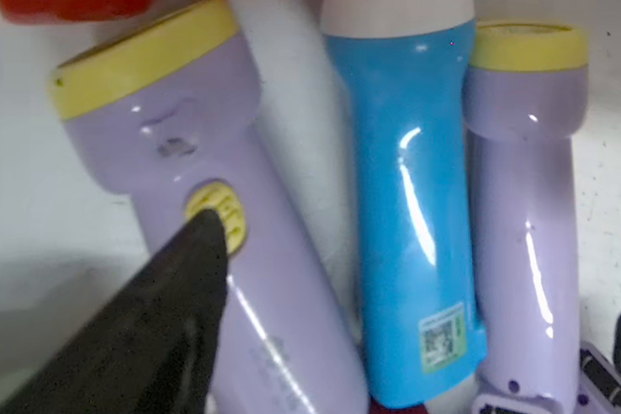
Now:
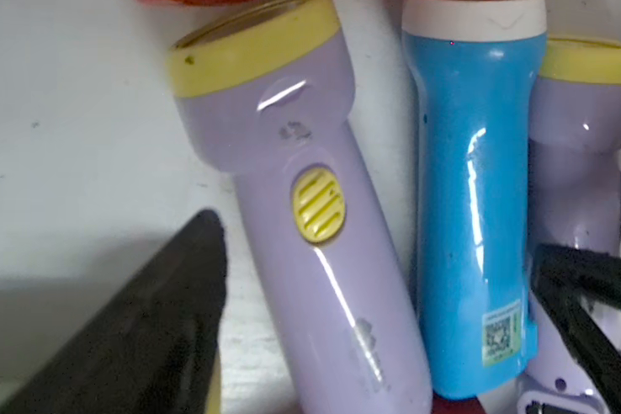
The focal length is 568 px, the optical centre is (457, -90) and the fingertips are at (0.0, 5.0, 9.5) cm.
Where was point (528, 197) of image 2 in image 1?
[469, 194]
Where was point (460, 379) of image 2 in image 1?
[401, 386]
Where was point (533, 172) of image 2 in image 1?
[475, 168]
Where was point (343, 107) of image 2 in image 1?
[242, 117]
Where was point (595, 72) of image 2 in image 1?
[534, 59]
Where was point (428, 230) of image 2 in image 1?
[363, 234]
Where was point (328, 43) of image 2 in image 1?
[212, 54]
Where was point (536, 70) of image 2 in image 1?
[467, 61]
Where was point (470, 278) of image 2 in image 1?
[405, 282]
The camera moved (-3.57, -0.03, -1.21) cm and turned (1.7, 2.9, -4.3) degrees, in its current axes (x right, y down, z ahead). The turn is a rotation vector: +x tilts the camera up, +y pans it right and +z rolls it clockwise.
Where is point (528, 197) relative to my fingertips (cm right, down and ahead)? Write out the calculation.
Same point in image 1: (469, 194)
Lens distortion: small
Without the rotation = (469, 194) rotated by (-1.7, -2.9, 4.3) degrees = (418, 215)
Parallax in x = 418 - 528 = -110 px
Pixels from centre = 418 - 457 = -39 px
Depth = (focal length * move right - pixels from centre * move ahead) / parallax = (568 * (-3.57) - (-39) * (-1.21)) / (-110) = (-2027.76 - 47.19) / (-110) = -2074.95 / (-110) = 18.9 cm
Right of the camera: about 2.4 cm
Down from the camera: about 9.0 cm
From the fingertips = (right, down, depth) - fingertips = (2.4, 9.0, 18.9) - (0.0, 5.0, 9.5) = (2.4, 4.0, 9.4) cm
Between the fingers? no
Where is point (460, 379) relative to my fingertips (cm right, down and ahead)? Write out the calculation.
Same point in image 1: (401, 386)
Lens distortion: small
Without the rotation = (401, 386) rotated by (-1.7, -2.9, 4.3) degrees = (332, 413)
Parallax in x = 332 - 460 = -128 px
Pixels from centre = 332 - 457 = -125 px
Depth = (focal length * move right - pixels from centre * move ahead) / parallax = (568 * (-3.57) - (-125) * (-1.21)) / (-128) = (-2027.76 - 151.25) / (-128) = -2179.01 / (-128) = 17.0 cm
Right of the camera: about 0.1 cm
Down from the camera: about 13.2 cm
From the fingertips = (right, down, depth) - fingertips = (0.1, 13.2, 17.0) - (0.0, 5.0, 9.5) = (0.1, 8.2, 7.5) cm
Between the fingers? no
